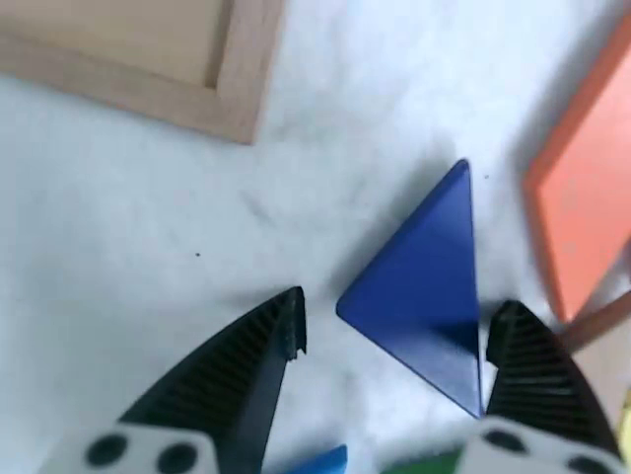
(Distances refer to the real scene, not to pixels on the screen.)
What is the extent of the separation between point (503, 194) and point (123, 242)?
9.0 cm

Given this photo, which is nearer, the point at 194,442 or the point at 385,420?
the point at 194,442

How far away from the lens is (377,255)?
10.5 centimetres

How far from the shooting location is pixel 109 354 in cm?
11.8

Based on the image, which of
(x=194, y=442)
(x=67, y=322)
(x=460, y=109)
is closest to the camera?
(x=194, y=442)

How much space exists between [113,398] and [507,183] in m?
0.116

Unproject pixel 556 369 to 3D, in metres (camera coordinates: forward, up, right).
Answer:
(0.090, -0.027, 0.046)

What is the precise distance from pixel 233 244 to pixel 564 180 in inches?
2.96

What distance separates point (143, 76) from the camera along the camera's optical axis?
96 millimetres

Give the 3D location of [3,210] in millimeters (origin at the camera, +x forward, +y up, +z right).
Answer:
(108, 6, -78)

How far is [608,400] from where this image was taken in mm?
113

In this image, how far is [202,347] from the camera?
96 mm

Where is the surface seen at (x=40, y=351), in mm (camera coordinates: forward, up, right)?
(119, -30, -76)

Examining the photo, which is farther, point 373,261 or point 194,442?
point 373,261

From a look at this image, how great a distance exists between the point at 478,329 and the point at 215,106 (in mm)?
80

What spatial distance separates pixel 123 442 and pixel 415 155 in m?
0.078

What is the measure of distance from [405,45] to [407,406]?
89 millimetres

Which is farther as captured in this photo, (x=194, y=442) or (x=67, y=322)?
(x=67, y=322)

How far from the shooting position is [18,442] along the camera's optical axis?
129mm

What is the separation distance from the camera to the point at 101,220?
0.108m

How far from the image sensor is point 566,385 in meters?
0.086

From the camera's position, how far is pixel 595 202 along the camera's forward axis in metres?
0.096

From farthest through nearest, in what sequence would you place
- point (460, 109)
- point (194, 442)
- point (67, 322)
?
point (67, 322) → point (460, 109) → point (194, 442)
